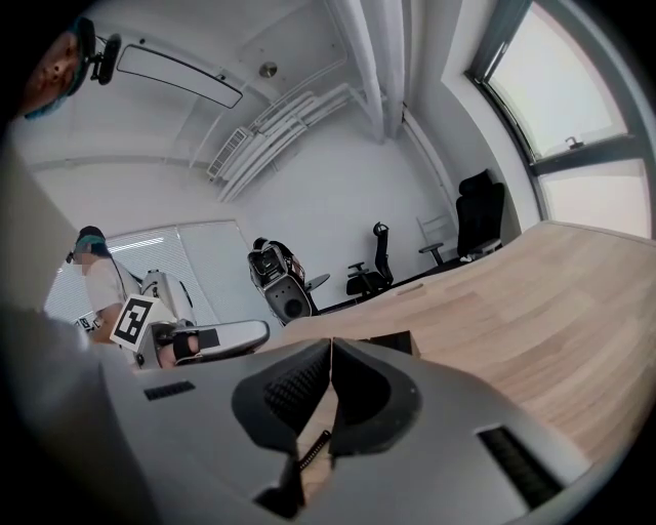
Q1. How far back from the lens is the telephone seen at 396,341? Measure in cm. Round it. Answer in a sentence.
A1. I'd estimate 24 cm.

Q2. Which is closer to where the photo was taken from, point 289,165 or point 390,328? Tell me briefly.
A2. Looks like point 390,328.

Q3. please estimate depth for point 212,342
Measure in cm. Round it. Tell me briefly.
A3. About 13 cm from the camera.

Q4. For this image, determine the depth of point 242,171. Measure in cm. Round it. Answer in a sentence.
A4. I'd estimate 209 cm.

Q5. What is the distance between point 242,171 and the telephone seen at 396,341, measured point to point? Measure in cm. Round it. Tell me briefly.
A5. Around 288 cm.

